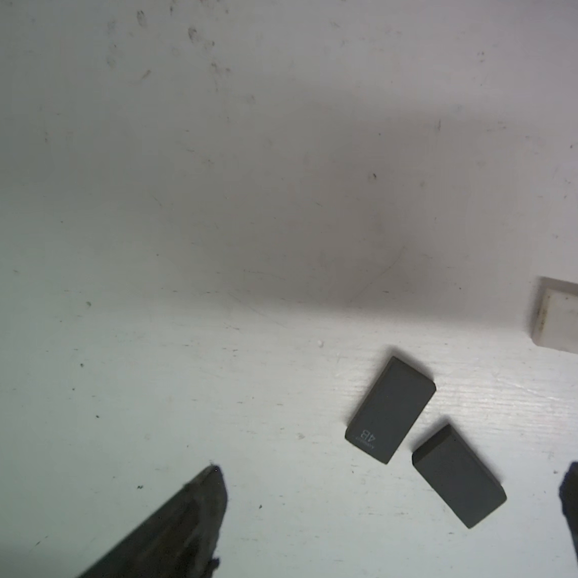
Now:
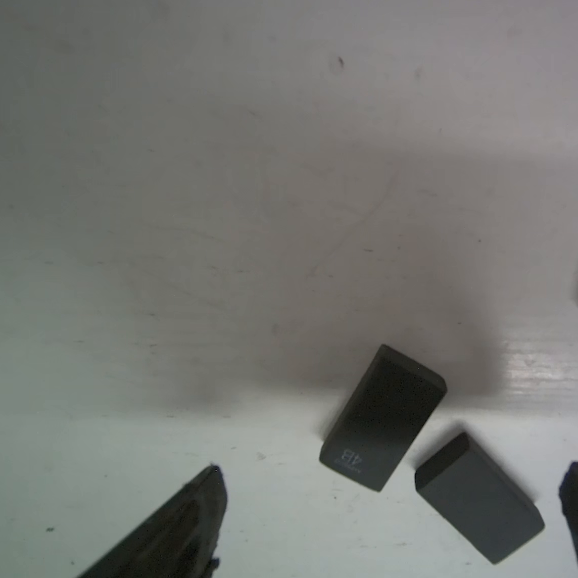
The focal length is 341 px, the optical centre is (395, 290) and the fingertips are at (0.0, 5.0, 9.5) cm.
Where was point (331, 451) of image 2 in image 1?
[353, 431]
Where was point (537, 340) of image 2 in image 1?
[500, 358]
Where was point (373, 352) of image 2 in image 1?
[386, 362]
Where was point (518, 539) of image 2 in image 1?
[486, 509]
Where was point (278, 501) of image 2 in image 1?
[310, 473]
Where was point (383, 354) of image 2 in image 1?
[393, 363]
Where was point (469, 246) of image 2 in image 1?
[453, 291]
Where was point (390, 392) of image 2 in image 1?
[396, 391]
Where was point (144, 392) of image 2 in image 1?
[224, 384]
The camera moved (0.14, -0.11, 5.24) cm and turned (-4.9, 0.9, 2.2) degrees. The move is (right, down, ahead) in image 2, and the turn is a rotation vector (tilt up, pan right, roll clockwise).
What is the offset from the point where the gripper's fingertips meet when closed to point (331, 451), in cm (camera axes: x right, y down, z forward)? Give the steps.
Same point in image 1: (353, 431)
Lens distortion: small
With the camera's turn undone = (353, 431) rotated by (4.9, -0.9, -2.2) degrees = (354, 400)
Shift in y = 400 - 451 = -51 px
Pixels from centre = 400 - 290 = 110 px
Depth = (focal length × move down - pixels from centre × move ahead) / shift = (341 × (-0.11) - 110 × 5.24) / (-51) = (-37.51 - 576.4) / (-51) = -613.91 / (-51) = 12.0 cm
Right of the camera ≈ -2.2 cm
Down from the camera ≈ 5.3 cm
Offset = (right, down, depth) - fingertips = (-2.2, 5.3, 12.0) - (0.0, 5.0, 9.5) = (-2.2, 0.3, 2.5) cm
Would the fingertips close on that exact spot? no
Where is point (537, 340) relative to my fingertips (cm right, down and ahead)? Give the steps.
Same point in image 1: (500, 358)
Lens distortion: small
With the camera's turn undone = (500, 358) rotated by (4.9, -0.9, -2.2) degrees = (495, 324)
Shift in x = 495 - 537 = -42 px
Pixels from centre = 495 - 395 = 100 px
Depth = (focal length × move right - pixels from centre × move ahead) / shift = (341 × 0.14 - 100 × 5.24) / (-42) = (47.74 - 524) / (-42) = -476.26 / (-42) = 11.3 cm
Right of the camera = (x - centre x) × depth / focal length = (537 - 395) × 11.3 / 341 = 4.7 cm
Down from the camera = (y - centre y) × depth / focal length = (340 - 290) × 11.3 / 341 = 1.7 cm
Offset = (right, down, depth) - fingertips = (4.7, 1.7, 11.3) - (0.0, 5.0, 9.5) = (4.7, -3.3, 1.8) cm
Would the fingertips close on that exact spot? no
